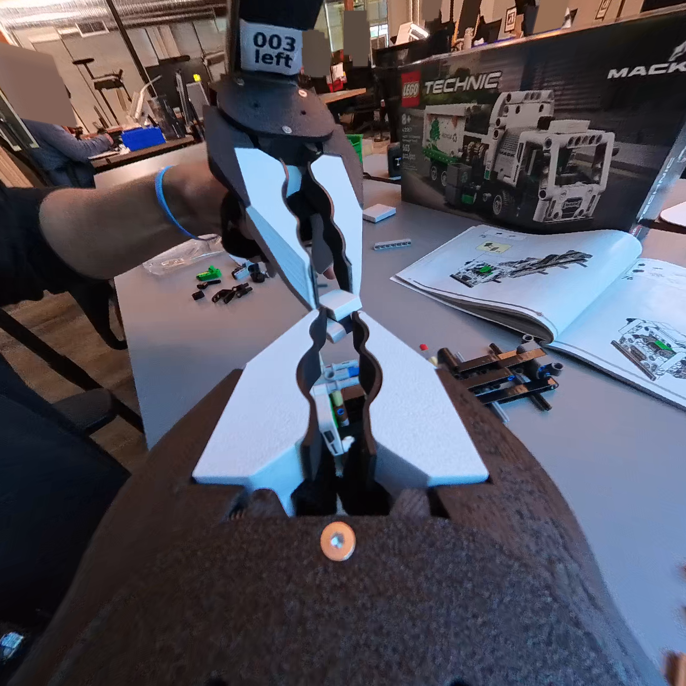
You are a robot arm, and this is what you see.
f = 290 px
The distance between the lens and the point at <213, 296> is 41.7cm.
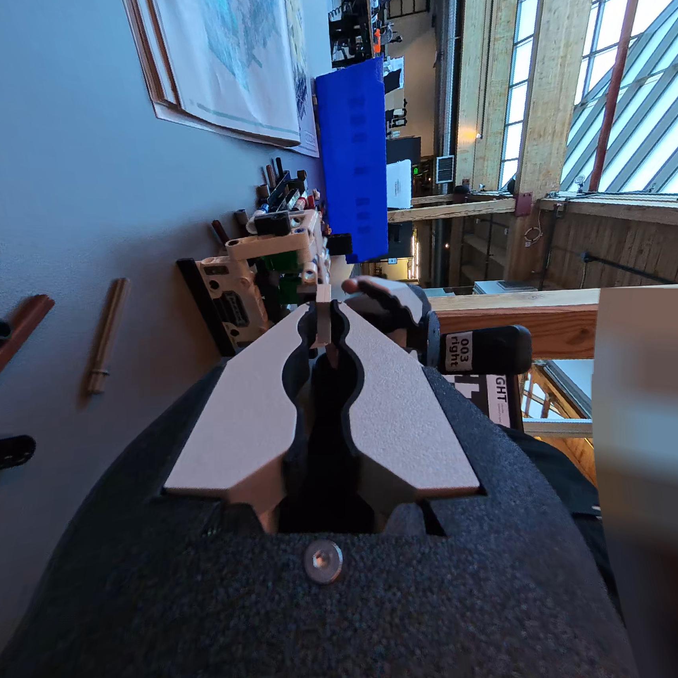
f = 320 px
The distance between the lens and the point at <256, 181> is 25.0cm.
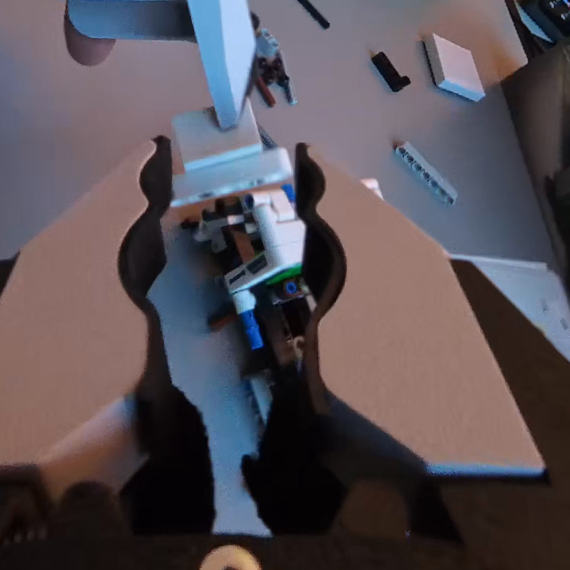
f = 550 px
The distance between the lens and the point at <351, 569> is 5.6cm.
